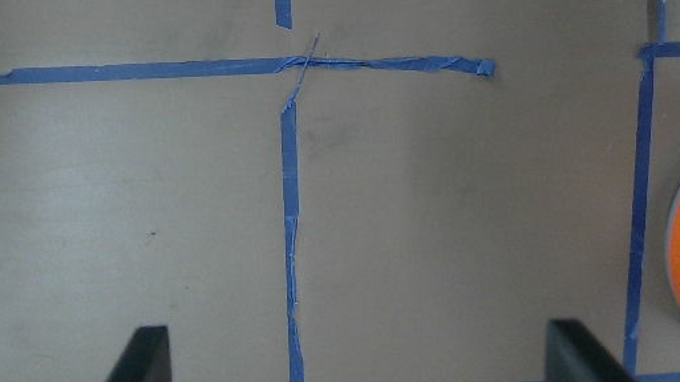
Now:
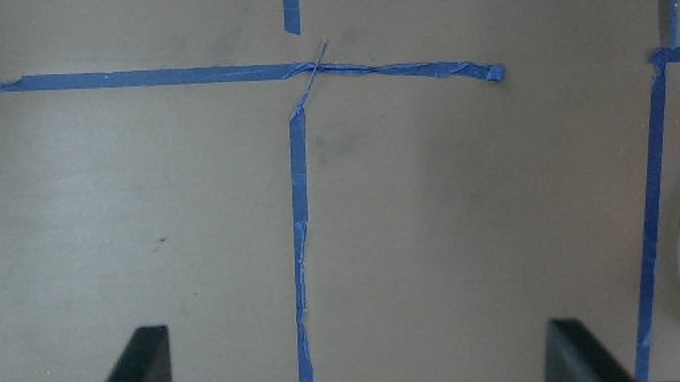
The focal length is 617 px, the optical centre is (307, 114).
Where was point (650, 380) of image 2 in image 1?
[638, 372]
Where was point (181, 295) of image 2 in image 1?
[172, 288]
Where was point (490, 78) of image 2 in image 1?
[480, 73]
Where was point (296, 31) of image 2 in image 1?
[288, 25]
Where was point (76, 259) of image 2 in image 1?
[66, 252]
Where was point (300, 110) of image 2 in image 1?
[292, 104]
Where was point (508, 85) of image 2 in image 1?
[498, 79]
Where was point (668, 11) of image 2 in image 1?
[657, 6]
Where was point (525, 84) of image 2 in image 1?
[515, 78]
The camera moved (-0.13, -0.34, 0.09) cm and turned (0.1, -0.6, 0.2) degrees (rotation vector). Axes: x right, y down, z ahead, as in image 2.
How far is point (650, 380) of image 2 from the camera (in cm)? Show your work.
Match in image 1: (638, 372)
Lens distortion: small
Without the rotation = (638, 372) rotated by (-0.1, 0.6, -0.2) degrees = (648, 374)
Parallax in y = 374 - 380 = -6 px, too small to triangulate
Estimated depth ≈ 43.1 cm
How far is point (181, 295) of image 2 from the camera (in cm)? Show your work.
Match in image 1: (172, 288)
Lens distortion: small
Without the rotation = (172, 288) rotated by (-0.1, 0.6, -0.2) degrees = (179, 289)
Parallax in y = 289 - 295 = -6 px, too small to triangulate
Estimated depth ≈ 41.4 cm
